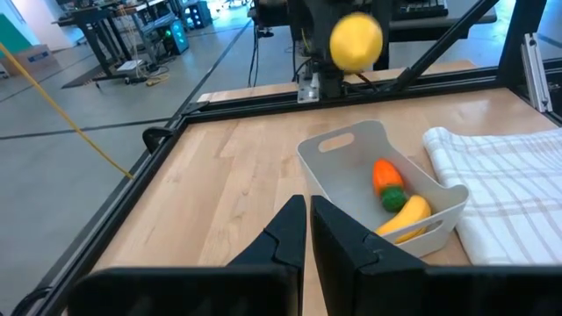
Q: Compare the banana at 406,215 with the tupperware at 352,150: which one is closer to the camera?
A: The banana.
Q: Quick one: the surface at 242,260 nearer the lens than the surface at 217,12? Write 1 for yes and 0 for no.
A: 1
Q: Along the viewing direction, how far away is the surface at 223,104? Report lengths in centimetres. Roughly is fine. Don't use digits.
A: Seventy-three centimetres.
